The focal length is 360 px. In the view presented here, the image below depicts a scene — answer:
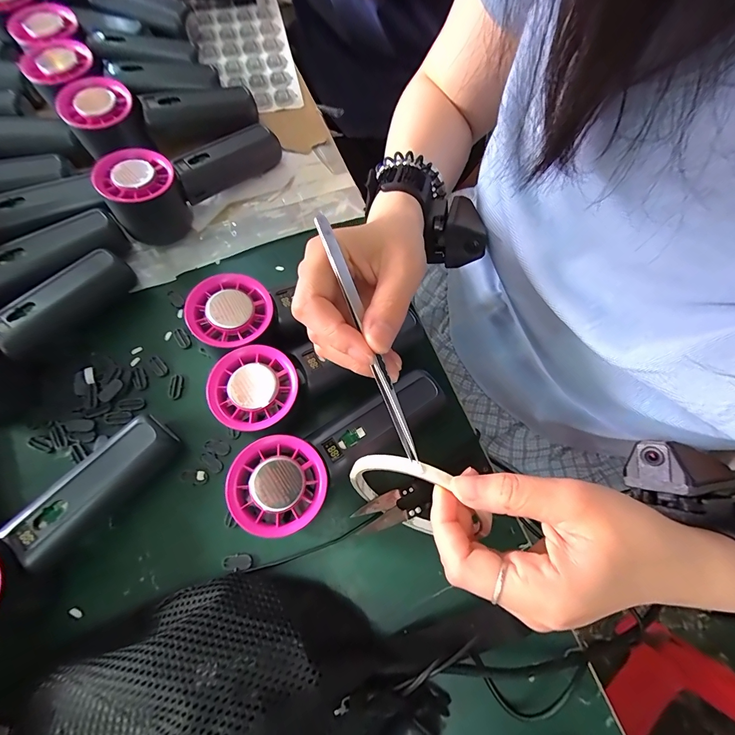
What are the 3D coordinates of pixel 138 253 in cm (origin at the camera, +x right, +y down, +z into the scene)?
(-20.3, -10.1, 31.9)

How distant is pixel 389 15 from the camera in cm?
49.3

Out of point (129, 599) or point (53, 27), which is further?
point (53, 27)

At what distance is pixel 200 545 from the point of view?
0.821 ft

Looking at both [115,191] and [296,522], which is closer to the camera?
[296,522]

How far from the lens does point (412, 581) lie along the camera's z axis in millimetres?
246

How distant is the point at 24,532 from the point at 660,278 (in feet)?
1.218

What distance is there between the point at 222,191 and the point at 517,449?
372mm

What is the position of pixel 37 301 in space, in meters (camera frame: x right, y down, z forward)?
(-0.239, -0.048, 0.261)

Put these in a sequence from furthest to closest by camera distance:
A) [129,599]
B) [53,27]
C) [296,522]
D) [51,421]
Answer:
1. [53,27]
2. [51,421]
3. [129,599]
4. [296,522]

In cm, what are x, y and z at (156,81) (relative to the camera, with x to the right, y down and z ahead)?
(-19.6, -26.6, 33.5)

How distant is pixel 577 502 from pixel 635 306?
0.099 m

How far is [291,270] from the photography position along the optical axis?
1.076 ft

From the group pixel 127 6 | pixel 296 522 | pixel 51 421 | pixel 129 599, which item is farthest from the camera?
pixel 127 6

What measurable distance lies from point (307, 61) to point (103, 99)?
15.10 inches

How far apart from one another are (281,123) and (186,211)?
14.4cm

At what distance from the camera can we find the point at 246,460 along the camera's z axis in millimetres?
219

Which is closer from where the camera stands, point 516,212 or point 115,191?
point 516,212

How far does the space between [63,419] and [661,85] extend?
403 mm

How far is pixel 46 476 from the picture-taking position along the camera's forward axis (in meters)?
0.264

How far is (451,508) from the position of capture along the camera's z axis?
0.586ft

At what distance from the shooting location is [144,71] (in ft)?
1.117

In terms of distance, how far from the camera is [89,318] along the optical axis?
28.6cm
